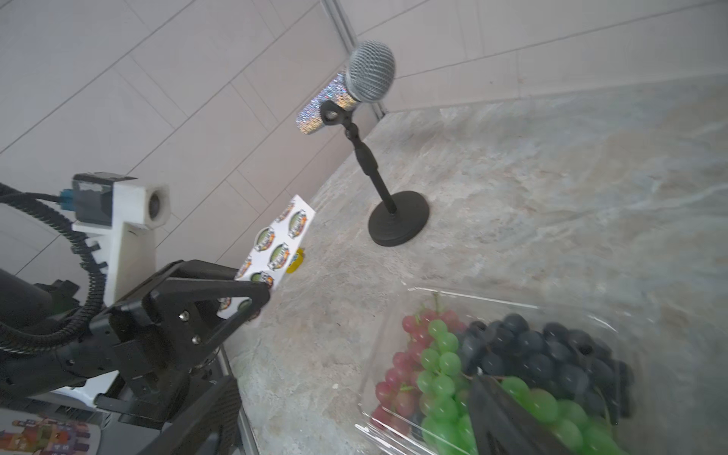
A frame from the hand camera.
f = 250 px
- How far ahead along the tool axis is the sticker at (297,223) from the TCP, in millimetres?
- 129 mm
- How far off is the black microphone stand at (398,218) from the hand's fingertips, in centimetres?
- 36.9 cm
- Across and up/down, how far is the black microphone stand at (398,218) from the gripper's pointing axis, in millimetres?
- right by 75 mm / down by 78 mm
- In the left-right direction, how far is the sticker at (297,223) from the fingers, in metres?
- left by 0.047 m
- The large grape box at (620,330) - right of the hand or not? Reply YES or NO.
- YES
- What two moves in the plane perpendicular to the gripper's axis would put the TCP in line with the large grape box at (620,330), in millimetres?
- right by 243 mm / down by 83 mm
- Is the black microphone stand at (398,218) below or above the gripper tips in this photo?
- above
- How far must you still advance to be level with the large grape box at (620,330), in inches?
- 4.5 in
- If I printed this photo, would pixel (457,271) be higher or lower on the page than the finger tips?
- higher
